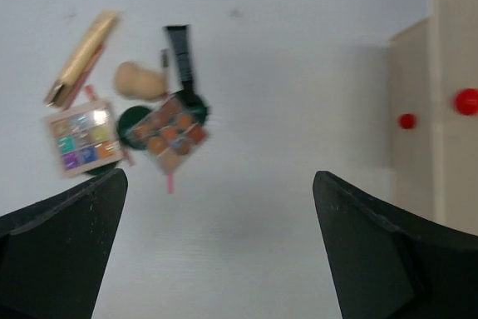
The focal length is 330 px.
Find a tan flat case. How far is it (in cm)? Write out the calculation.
Location: (81, 57)
Endpoints: (50, 105), (110, 11)
Apparent size = √((110 - 50)² + (105 - 11)²) = 112 px
Actual size ≈ 12.6 cm
Depth = focal length · actual size / apparent size = 330 · 12.6 / 112 = 37.1 cm
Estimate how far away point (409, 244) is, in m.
0.070
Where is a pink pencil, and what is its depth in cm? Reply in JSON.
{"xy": [169, 181], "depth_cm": 37.4}
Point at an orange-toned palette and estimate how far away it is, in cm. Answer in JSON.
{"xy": [169, 132], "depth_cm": 37.2}
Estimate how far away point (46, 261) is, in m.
0.087
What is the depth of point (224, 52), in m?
0.386
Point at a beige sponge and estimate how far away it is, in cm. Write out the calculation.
Location: (140, 80)
Endpoints: (114, 78), (167, 85)
Apparent size = √((167 - 114)² + (85 - 78)²) = 53 px
Actual size ≈ 6.2 cm
Depth = focal length · actual size / apparent size = 330 · 6.2 / 53 = 38.6 cm
